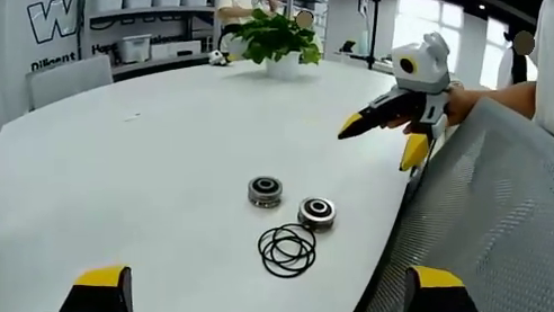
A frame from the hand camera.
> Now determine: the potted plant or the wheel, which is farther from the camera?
potted plant
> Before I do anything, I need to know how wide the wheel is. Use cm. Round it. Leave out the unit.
4
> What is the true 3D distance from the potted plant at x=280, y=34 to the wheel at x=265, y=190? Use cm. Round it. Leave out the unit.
79
